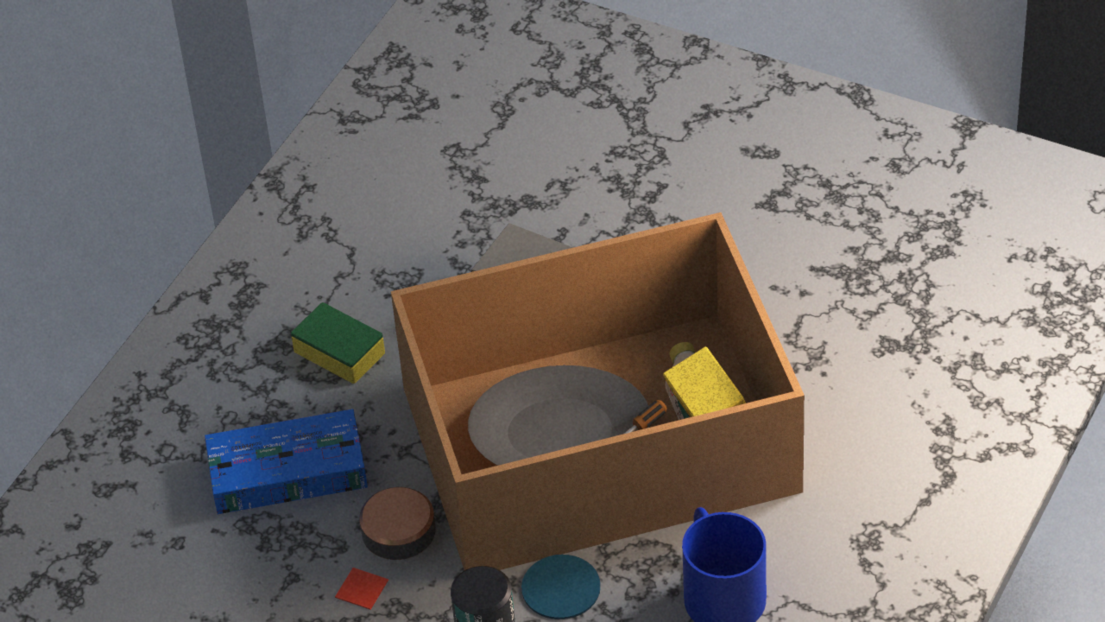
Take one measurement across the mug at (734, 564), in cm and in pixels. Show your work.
Actual size ≈ 9.0 cm
Opposite edges: (683, 564), (766, 564)
Size in pixels = 766 - 683 = 83 px
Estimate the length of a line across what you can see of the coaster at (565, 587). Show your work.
Actual size ≈ 8.8 cm
Opposite edges: (521, 587), (600, 587)
Size in pixels = 600 - 521 = 79 px
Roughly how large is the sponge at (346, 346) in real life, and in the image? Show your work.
Actual size ≈ 10.4 cm
Opposite edges: (301, 322), (375, 362)
Size in pixels = sqrt((375 - 301)^2 + (362 - 322)^2) = 84 px
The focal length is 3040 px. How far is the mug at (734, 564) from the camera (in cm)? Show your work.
Depth = focal length * actual size / size in pixels = 3040 * 9.0 / 83 = 329.6 cm
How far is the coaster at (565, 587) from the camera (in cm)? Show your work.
Depth = focal length * actual size / size in pixels = 3040 * 8.8 / 79 = 338.6 cm
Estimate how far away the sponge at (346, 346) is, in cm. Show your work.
Depth = focal length * actual size / size in pixels = 3040 * 10.4 / 84 = 376.4 cm
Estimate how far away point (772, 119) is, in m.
3.91
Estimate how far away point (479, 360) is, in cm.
361.9
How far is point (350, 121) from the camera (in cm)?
395.0
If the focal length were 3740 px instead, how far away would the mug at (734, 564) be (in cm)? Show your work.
Depth = focal length * actual size / size in pixels = 3740 * 9.0 / 83 = 405.5 cm
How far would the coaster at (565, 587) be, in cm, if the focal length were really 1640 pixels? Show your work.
Depth = focal length * actual size / size in pixels = 1640 * 8.8 / 79 = 182.7 cm
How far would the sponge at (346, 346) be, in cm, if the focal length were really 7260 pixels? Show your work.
Depth = focal length * actual size / size in pixels = 7260 * 10.4 / 84 = 898.9 cm
